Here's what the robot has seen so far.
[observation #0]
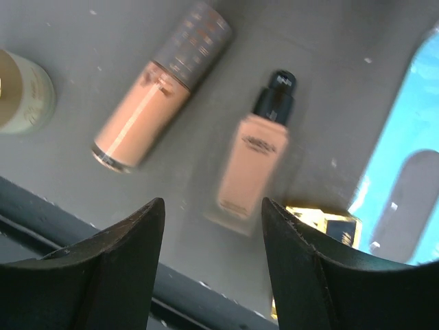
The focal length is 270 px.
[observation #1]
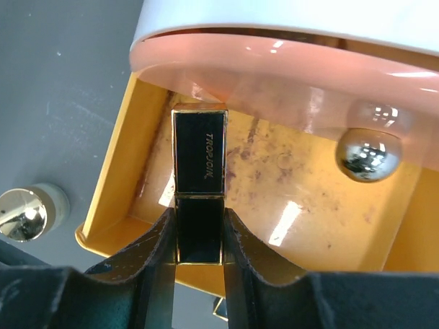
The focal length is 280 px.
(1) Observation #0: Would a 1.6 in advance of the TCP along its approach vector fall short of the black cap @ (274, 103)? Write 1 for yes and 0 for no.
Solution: 1
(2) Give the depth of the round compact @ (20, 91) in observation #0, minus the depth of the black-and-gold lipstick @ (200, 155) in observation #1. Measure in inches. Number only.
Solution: 2.1
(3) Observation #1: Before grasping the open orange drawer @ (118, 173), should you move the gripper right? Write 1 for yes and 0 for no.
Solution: 0
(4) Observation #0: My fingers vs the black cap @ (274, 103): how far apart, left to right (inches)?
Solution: 1.4 right
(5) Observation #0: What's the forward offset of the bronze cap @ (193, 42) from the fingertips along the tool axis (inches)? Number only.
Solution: 3.2
